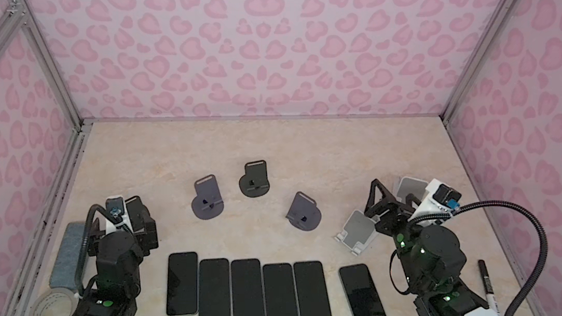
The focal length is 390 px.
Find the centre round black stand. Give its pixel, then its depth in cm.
(254, 182), 102.3 cm
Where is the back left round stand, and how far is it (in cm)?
(208, 203), 97.6 cm
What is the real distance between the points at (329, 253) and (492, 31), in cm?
71.7
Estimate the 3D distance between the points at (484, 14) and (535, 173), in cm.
41.9
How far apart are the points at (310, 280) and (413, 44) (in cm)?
69.5
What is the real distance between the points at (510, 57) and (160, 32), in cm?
90.9
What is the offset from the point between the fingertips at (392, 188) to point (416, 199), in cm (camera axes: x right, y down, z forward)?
4.8, 2.3, -0.4
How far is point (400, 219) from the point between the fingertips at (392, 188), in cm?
10.6
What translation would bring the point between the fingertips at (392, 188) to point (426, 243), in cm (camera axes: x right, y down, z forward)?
-2.3, 6.7, -19.8
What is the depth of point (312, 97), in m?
1.210
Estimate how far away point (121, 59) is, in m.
1.096
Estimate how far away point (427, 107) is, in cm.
125.9
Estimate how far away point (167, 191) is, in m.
1.065
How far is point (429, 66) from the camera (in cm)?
112.8
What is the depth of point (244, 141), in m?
1.175
